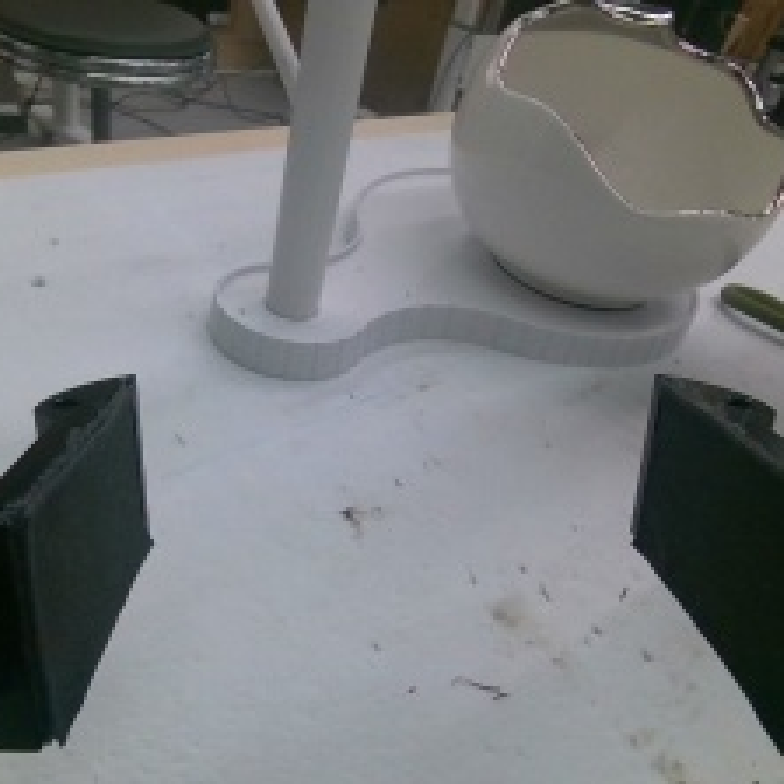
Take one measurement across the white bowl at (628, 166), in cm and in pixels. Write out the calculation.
Physical size ≈ 12.4 cm
Edges: (486, 61), (738, 262)
Size in the image = √((738 - 486)² + (262 - 61)²) = 322 px
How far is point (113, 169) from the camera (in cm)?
38.2
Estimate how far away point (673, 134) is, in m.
0.332
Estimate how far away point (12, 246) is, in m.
0.306
